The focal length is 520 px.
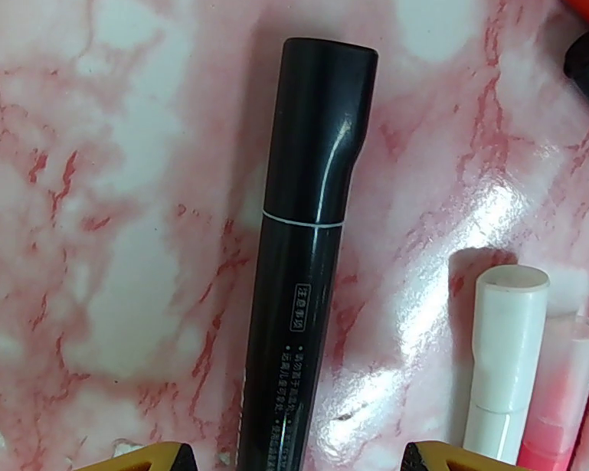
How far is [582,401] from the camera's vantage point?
10.9 centimetres

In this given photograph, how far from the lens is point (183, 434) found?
0.369 ft

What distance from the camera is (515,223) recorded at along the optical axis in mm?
108

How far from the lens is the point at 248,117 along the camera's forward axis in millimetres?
95

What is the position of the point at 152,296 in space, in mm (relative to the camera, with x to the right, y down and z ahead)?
(-29, 12, 103)

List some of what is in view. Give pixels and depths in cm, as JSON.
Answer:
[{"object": "all-black pen", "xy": [296, 290], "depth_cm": 9.1}]

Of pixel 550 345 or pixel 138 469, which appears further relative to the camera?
pixel 550 345

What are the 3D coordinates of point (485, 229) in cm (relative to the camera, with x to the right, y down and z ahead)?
(4.1, -0.1, 10.7)

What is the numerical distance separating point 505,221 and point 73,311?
3.74 inches

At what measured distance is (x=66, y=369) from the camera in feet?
0.344

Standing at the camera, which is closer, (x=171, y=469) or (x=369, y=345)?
(x=171, y=469)

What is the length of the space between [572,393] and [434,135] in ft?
0.236

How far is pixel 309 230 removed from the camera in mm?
89

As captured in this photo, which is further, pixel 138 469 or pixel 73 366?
pixel 73 366

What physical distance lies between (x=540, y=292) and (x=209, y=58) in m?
0.080

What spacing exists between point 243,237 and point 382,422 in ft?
0.186

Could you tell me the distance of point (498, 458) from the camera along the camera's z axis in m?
0.110

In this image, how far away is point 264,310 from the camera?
93 mm
